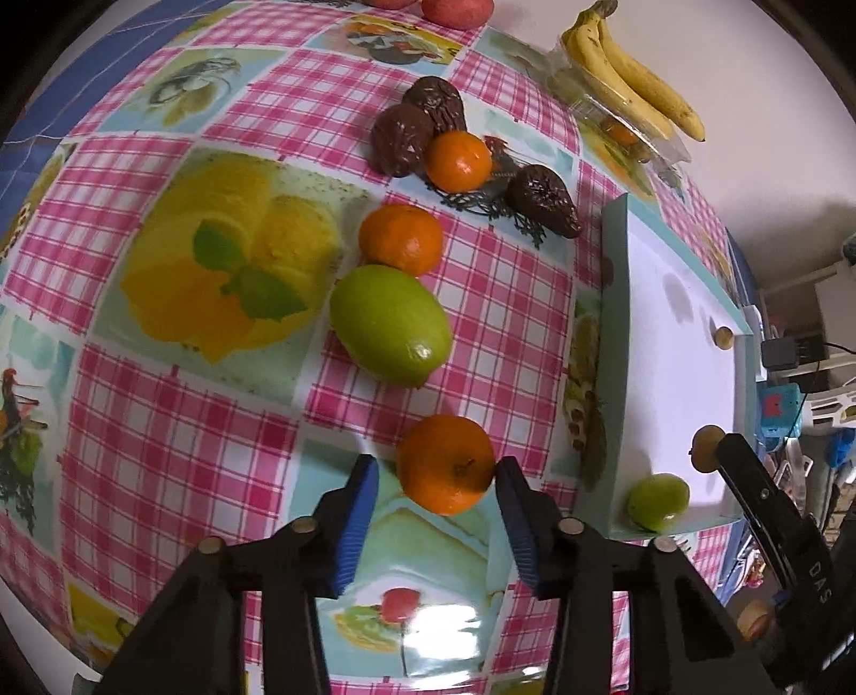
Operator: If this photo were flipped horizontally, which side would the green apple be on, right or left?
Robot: left
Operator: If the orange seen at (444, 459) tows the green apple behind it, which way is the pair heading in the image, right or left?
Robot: left
